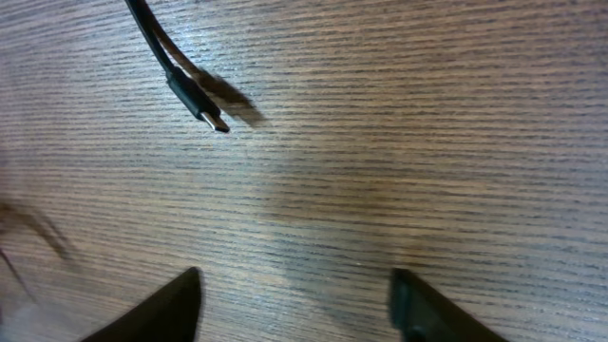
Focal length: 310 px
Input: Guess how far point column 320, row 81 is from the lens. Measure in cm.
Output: Approximately 9 centimetres
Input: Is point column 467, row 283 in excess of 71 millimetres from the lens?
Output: Yes
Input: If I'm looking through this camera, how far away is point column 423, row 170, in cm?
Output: Approximately 9 centimetres
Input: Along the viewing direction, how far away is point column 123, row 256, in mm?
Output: Approximately 141 millimetres
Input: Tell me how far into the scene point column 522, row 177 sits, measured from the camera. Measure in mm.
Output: Approximately 83 millimetres
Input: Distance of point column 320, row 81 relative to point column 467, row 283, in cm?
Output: Approximately 8 centimetres
